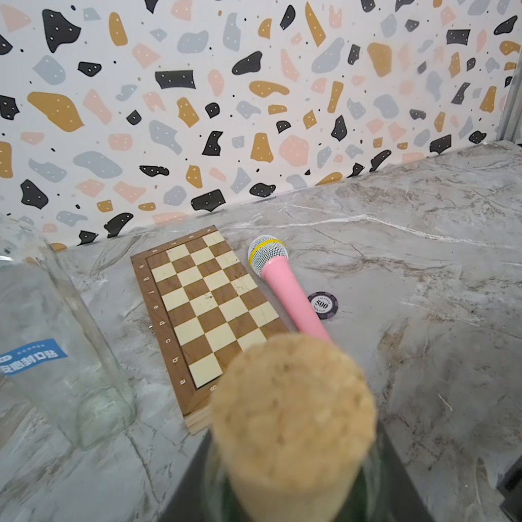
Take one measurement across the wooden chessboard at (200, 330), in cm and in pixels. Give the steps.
Actual span ≈ 12.0 cm
Edge pixels: (160, 345), (271, 305)
Span in pixels = √((271 - 160)² + (345 - 305)²) = 118 px
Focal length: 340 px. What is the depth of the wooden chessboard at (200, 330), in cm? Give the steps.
Distance = focal length · actual span / span in pixels = 340 · 12.0 / 118 = 34.6 cm
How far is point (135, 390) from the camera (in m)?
0.35
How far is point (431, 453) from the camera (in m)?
0.29
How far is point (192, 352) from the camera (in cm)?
34.0
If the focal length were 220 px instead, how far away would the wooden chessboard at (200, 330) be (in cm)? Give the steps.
Distance = focal length · actual span / span in pixels = 220 · 12.0 / 118 = 22.4 cm
